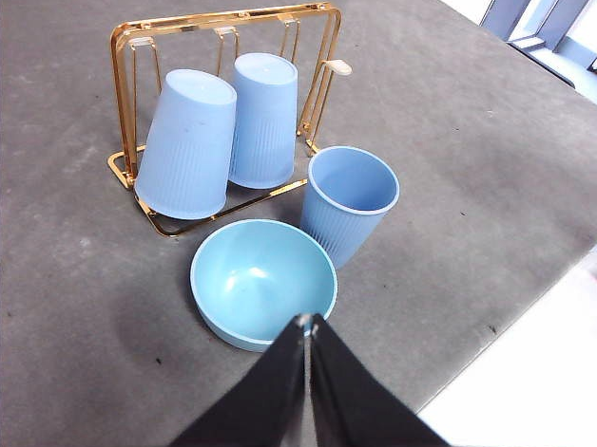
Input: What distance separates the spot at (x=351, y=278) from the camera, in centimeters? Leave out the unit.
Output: 44.1
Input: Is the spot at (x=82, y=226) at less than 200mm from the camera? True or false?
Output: False
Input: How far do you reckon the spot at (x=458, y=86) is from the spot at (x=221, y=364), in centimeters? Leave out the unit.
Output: 64.0
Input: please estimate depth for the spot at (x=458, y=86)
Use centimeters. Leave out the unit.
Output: 75.9
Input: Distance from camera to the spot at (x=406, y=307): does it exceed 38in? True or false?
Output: False
